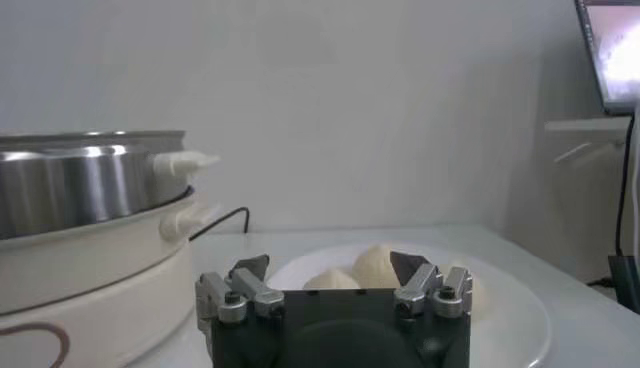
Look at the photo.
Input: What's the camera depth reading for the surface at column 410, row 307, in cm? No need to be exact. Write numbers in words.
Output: Fourteen centimetres.
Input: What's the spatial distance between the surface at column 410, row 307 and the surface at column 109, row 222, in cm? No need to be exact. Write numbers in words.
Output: Twenty-five centimetres.
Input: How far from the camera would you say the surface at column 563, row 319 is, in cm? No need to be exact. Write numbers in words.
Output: Thirty-seven centimetres.
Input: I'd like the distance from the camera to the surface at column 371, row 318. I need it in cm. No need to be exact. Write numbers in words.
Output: Fourteen centimetres.
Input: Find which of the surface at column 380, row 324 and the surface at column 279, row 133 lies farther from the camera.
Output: The surface at column 279, row 133.
